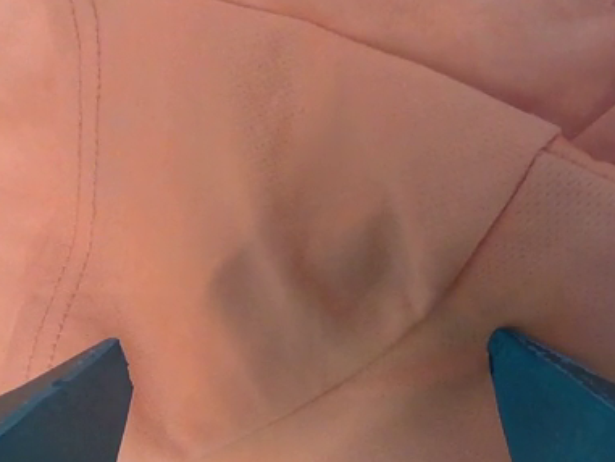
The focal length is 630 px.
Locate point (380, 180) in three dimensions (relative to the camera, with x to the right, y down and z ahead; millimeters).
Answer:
(16, -11, 144)

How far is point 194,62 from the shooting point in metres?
0.161

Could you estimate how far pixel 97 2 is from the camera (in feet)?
0.558

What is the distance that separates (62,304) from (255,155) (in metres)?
0.092

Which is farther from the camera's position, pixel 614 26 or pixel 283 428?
pixel 283 428

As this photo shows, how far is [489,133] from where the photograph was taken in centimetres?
13.0

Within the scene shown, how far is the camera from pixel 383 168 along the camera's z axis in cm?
14.3

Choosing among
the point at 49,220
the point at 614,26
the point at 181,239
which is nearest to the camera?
the point at 614,26

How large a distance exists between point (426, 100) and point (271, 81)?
38mm

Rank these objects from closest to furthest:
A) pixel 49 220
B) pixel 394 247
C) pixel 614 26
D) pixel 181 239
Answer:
1. pixel 614 26
2. pixel 394 247
3. pixel 181 239
4. pixel 49 220

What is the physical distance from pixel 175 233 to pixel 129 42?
2.04 inches

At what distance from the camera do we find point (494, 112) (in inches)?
5.10

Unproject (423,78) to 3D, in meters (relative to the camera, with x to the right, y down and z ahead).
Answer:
(0.025, -0.033, 0.137)

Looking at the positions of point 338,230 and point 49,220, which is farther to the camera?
point 49,220

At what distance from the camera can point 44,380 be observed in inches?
4.41

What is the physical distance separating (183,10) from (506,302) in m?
0.105

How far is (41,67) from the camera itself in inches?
7.40

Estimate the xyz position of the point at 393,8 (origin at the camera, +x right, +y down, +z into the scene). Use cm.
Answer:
(1.9, -4.8, 14.0)

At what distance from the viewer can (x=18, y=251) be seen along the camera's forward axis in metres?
0.218

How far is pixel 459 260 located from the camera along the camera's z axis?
0.138 meters

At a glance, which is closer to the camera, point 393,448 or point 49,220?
point 393,448

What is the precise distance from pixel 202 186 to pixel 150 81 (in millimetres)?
31

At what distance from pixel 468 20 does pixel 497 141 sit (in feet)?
0.088
